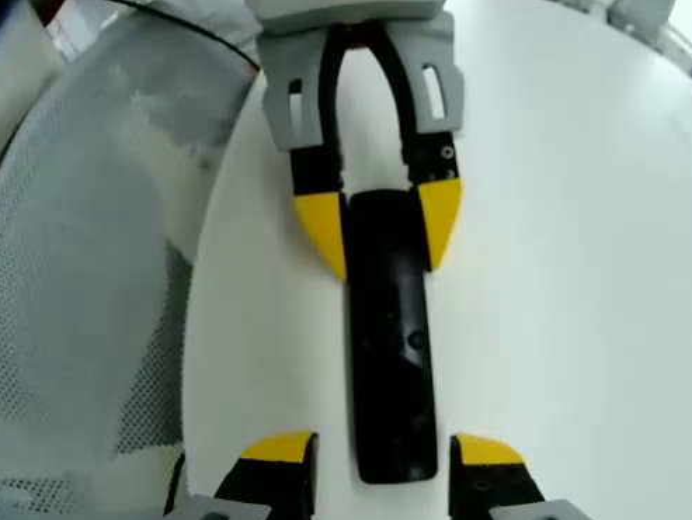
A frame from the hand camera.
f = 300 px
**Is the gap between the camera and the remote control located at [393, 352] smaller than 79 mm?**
No.

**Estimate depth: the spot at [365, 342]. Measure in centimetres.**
Approx. 13 cm.

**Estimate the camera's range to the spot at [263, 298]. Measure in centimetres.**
Approx. 16 cm.

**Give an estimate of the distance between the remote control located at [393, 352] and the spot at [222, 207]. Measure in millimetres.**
Approx. 149 mm.

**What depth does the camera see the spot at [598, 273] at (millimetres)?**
Approx. 137 mm.

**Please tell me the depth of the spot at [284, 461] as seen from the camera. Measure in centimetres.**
Approx. 7 cm.

